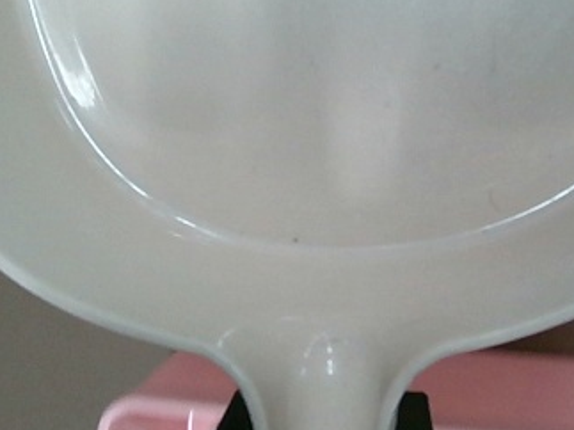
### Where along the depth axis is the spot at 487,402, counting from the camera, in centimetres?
29.5 cm

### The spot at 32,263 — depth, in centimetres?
16.6 cm

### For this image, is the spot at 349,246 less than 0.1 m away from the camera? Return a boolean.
false

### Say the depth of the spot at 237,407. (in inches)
6.1 in

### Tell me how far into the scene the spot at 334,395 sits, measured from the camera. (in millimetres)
151 mm

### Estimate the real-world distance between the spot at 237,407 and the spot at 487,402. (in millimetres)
176 mm

